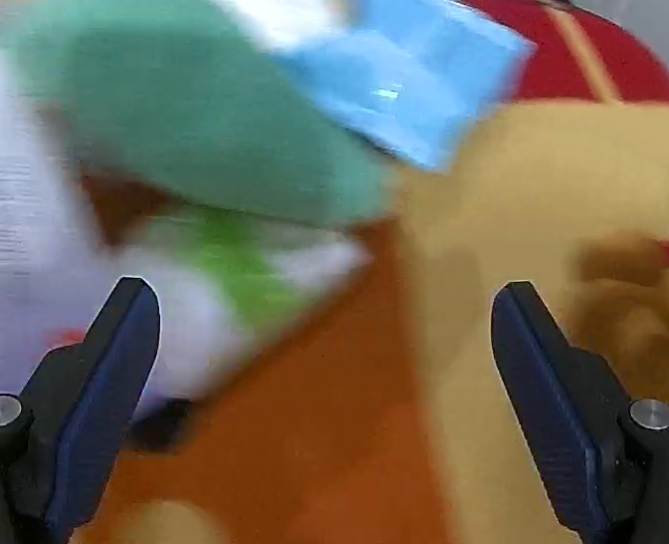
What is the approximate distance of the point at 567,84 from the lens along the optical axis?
29.2 centimetres

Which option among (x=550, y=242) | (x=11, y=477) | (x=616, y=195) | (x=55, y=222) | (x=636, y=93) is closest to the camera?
(x=11, y=477)

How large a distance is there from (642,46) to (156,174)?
0.32 m

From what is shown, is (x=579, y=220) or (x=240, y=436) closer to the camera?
(x=240, y=436)

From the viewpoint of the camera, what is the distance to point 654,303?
24.0cm

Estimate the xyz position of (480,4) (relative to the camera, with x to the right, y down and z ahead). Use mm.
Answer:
(82, -145, 309)

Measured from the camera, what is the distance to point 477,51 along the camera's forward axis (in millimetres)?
260

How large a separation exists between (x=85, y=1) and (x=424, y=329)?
0.495 ft

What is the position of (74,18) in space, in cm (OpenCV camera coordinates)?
(-6.9, -6.4, 13.9)

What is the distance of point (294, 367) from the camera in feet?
0.64

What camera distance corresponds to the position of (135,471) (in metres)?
0.17

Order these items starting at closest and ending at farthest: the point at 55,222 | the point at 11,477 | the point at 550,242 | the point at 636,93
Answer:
the point at 11,477, the point at 55,222, the point at 550,242, the point at 636,93

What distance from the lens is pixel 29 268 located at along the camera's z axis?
5.63 inches

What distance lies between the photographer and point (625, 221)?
0.26 meters

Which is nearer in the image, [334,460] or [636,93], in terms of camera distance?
[334,460]

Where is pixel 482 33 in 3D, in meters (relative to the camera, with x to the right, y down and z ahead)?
(0.072, -0.112, 0.271)

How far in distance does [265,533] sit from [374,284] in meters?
0.09

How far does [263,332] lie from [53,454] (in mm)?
112

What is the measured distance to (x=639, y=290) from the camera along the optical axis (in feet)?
0.79

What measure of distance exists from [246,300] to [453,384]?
77 mm

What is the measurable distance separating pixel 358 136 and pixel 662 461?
0.530ft

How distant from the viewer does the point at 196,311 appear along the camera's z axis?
17.4 cm

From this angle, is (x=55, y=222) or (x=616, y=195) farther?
(x=616, y=195)
